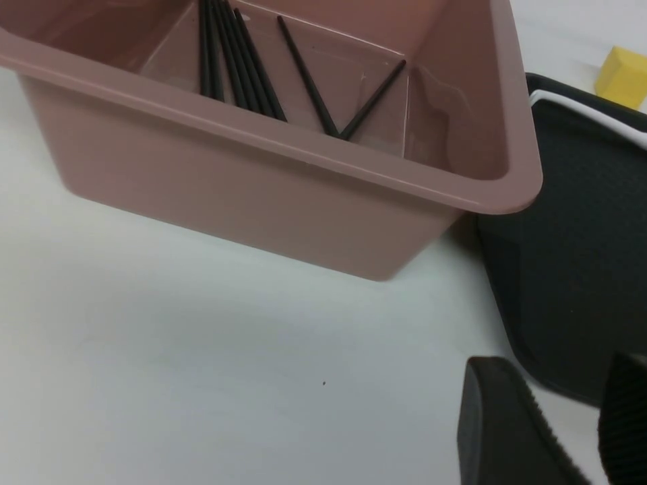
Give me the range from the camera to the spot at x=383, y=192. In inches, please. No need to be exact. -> 8
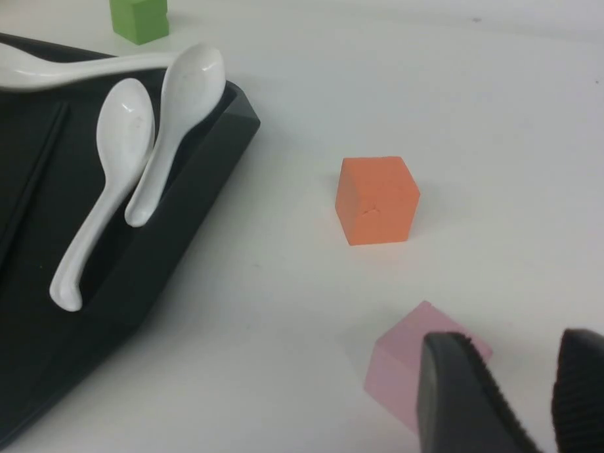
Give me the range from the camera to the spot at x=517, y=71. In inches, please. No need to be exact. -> 19
